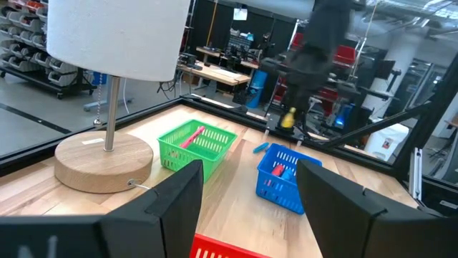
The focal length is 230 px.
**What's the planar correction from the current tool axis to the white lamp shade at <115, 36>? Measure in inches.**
Left: 5.6 in, then up: 2.6 in

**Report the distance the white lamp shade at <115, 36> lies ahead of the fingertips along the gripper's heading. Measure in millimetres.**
About 185 mm

